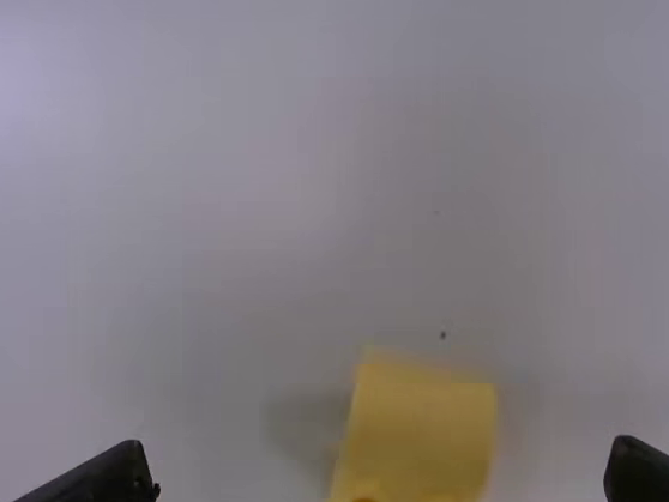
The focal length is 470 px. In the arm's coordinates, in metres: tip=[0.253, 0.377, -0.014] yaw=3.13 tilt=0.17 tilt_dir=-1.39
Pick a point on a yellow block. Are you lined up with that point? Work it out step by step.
Yellow block: at (413, 464)
Spot straight below the gripper: (378, 465)
Gap right in the picture ≈ 0.007 m
Gap up in the picture ≈ 0.002 m
Picture right, in the arm's axes = (cos(yaw), sin(yaw)) = (cos(3.13), sin(3.13)) = (-1.000, 0.012)
Picture up, in the arm's axes = (-sin(yaw), cos(yaw)) = (-0.012, -1.000)
Move = gap right · picture right + gap up · picture up = 0.007 · (-1.000, 0.012) + 0.002 · (-0.012, -1.000) = (-0.007, -0.002) m
New position = tip + move = (0.253, 0.377) + (-0.007, -0.002) = (0.246, 0.375) m
Distance to move = √((-0.007)² + (-0.002)²) = 0.007 m
Lined up (within 0.02 m)? 0.007 < 0.02, so yes
